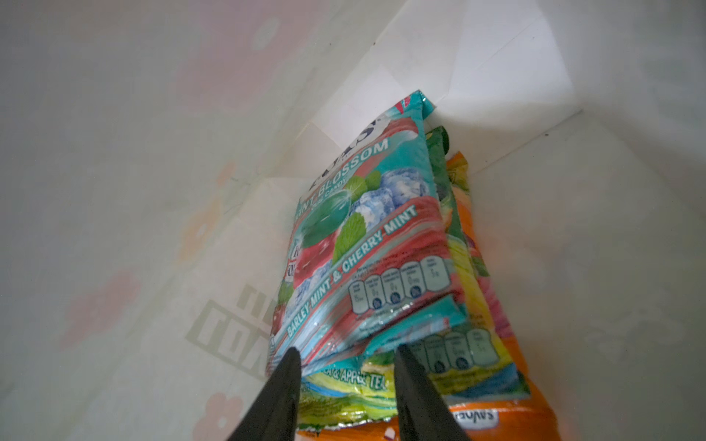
Of pixel column 454, row 409 and pixel column 511, row 57, the shallower in depth is pixel column 454, row 409.
Of the teal snack located at column 367, row 244 and pixel column 427, row 265, the shallower in depth is pixel column 427, row 265.
Of pixel column 311, row 190 and pixel column 411, row 347, the shallower in depth is pixel column 411, row 347.
